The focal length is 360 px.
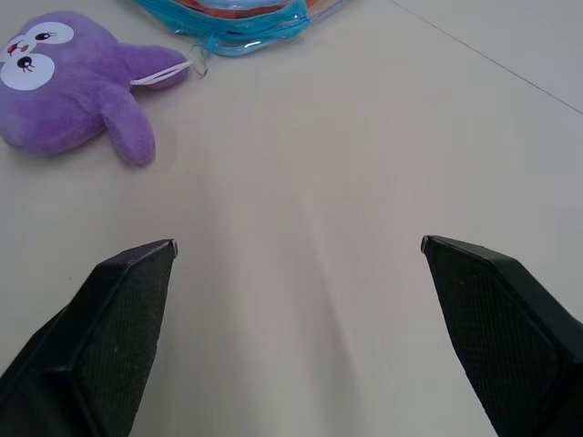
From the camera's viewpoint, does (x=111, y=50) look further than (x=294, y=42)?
No

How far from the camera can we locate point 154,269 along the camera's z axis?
3.43 inches

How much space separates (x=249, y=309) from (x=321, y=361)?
0.044m

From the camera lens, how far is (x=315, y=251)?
0.203m

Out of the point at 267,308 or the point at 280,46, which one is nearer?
the point at 267,308

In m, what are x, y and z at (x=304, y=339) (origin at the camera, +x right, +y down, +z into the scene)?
(0.009, 0.060, 0.177)

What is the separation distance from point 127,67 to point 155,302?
0.601ft

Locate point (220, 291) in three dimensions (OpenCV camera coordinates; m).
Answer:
(-0.034, 0.038, 0.185)

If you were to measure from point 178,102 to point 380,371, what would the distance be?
20.8 centimetres

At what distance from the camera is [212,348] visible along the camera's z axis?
17.1cm

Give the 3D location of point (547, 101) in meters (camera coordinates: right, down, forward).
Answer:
(0.206, -0.092, 0.281)

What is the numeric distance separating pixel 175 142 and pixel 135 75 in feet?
0.154

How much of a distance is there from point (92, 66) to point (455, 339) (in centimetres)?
22.2

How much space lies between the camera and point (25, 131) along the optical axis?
186mm

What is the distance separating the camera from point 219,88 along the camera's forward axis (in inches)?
10.07

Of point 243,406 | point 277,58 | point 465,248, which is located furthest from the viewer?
point 277,58

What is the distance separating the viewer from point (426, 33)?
0.319 meters

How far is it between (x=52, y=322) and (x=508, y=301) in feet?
0.269

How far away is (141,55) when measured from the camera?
221 millimetres

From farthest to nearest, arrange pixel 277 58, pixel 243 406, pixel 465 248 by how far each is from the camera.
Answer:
pixel 277 58, pixel 243 406, pixel 465 248

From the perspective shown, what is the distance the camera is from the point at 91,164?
0.712 ft

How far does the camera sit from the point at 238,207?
0.690 feet
